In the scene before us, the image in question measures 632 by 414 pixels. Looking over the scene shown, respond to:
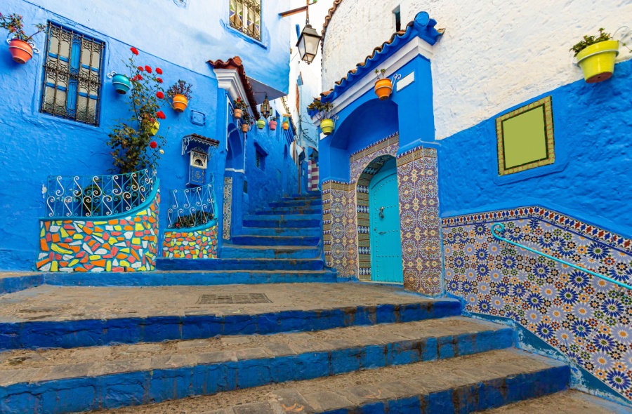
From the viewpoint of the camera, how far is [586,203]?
2699 millimetres

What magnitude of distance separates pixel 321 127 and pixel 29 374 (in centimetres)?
538

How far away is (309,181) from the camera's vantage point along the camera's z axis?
18.1 metres

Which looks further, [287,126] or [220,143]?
[287,126]

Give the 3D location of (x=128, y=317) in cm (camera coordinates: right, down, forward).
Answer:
(-135, 80, 232)

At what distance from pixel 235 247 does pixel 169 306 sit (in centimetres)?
325

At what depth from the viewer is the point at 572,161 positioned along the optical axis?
283 centimetres

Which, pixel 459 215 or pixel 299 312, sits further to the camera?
pixel 459 215

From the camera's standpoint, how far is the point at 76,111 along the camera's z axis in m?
5.08

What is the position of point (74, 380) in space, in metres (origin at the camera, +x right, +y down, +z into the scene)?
(-1.29, 0.93, 1.72)

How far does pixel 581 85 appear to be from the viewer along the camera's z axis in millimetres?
2789

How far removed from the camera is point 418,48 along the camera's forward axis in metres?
4.41

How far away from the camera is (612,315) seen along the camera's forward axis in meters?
2.46

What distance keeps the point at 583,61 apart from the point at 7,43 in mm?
6831

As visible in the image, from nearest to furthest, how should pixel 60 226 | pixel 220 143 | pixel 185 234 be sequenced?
1. pixel 60 226
2. pixel 185 234
3. pixel 220 143

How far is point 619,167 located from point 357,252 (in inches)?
155

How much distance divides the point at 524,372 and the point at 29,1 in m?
7.57

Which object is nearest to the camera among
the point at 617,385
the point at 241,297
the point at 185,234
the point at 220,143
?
the point at 617,385

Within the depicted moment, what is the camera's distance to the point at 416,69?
177 inches

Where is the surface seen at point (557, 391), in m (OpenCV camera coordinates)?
(1.93, 1.48, 2.58)

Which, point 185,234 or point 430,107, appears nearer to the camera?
point 430,107

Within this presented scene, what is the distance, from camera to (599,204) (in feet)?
8.61

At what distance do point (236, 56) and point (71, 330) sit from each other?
639 cm
